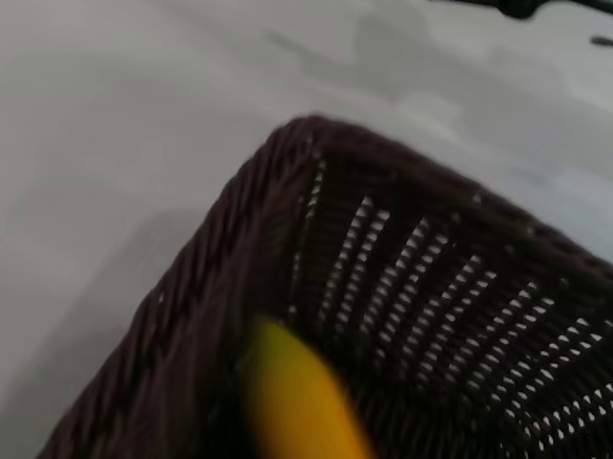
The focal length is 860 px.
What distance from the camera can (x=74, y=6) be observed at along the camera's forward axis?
1.475 ft

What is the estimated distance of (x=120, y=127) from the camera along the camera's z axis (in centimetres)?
41.7

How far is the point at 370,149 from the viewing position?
0.301 m

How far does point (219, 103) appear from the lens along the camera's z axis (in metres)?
0.438

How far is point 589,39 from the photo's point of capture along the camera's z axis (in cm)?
52.4

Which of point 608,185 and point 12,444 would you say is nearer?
point 12,444

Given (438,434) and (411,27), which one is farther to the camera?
(411,27)

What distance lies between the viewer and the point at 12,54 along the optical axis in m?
0.425

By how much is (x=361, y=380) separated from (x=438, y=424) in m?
0.036

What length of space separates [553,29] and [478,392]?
0.856ft

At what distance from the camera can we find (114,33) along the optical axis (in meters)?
0.446

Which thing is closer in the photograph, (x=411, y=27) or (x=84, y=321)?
(x=84, y=321)

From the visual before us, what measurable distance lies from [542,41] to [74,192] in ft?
0.949

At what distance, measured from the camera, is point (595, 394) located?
1.080 feet

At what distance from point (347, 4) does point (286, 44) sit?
5.2cm

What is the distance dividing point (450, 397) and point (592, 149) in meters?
0.186

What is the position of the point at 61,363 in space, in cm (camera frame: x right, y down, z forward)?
(-9.9, 5.4, 35.1)

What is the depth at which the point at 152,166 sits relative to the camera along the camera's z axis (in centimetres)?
40.9

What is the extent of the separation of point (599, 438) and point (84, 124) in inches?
10.40

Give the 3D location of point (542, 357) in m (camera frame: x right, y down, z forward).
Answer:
(0.089, 0.049, 0.333)

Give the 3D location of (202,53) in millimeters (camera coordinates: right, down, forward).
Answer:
(-54, -93, 452)
